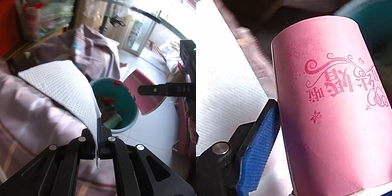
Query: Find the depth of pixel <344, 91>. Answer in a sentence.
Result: Looking through the camera, pixel <344, 91> is about 0.094 m away.
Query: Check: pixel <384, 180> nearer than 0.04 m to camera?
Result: no
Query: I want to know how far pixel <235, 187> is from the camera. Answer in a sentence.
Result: Measured from the camera, pixel <235, 187> is 0.075 m away.
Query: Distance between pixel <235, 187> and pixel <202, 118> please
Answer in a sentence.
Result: The real-world distance between pixel <235, 187> and pixel <202, 118> is approximately 0.135 m.
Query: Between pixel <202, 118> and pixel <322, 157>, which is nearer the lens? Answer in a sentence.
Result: Looking at pixel <322, 157> and pixel <202, 118>, the camera sits closer to pixel <322, 157>.
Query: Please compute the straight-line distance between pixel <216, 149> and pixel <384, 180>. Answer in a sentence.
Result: distance from pixel <216, 149> to pixel <384, 180> is roughly 0.065 m
